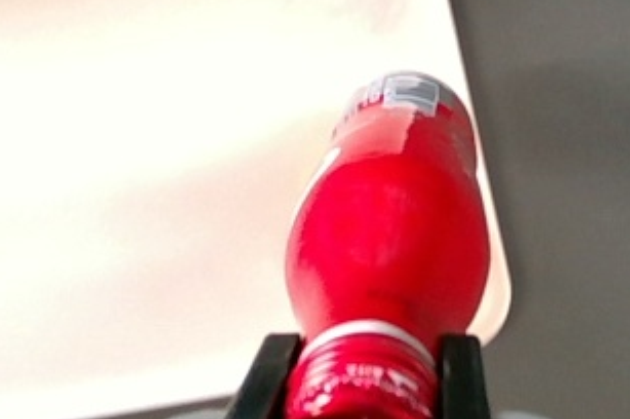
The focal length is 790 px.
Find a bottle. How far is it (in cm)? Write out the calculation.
Position in the image: (388, 251)
Edge pixels: (290, 294), (474, 309)
Size in the image = sqrt((474 - 290)**2 + (309 - 294)**2) = 185 px
True size ~ 3.9 cm
Depth = focal length * true size / size in the image = 790 * 3.9 / 185 = 16.7 cm
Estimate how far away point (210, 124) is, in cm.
41.6
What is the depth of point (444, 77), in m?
0.403
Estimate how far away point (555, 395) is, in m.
0.429
